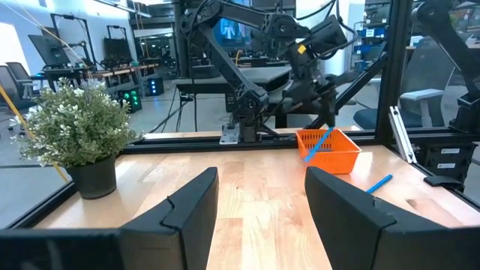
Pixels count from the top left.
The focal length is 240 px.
Holding the potted plant in place, would the gripper need a rightward shift to come in line with it? (Y/N)

N

Does the orange basket at (335, 157) lie to the right of the gripper in the frame? (Y/N)

Y

would the gripper's fingertips end up beyond the orange basket at (335, 157) after going 50 cm forward? (Y/N)

Y

